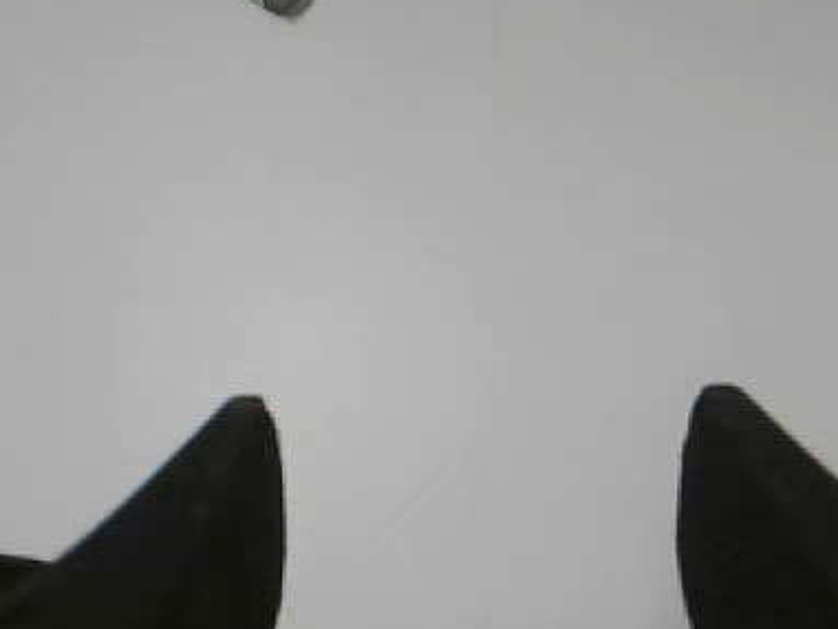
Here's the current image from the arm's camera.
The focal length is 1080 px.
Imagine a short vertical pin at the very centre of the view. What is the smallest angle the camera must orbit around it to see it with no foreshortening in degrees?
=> 67
